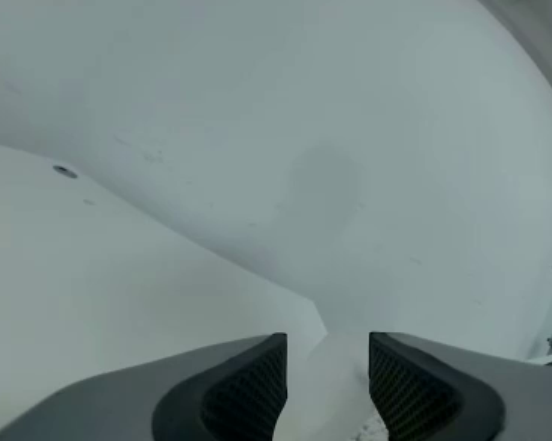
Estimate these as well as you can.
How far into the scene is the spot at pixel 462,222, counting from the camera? 66.9 cm
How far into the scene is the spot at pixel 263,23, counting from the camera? 63.9 cm
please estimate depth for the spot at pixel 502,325 69.1 cm
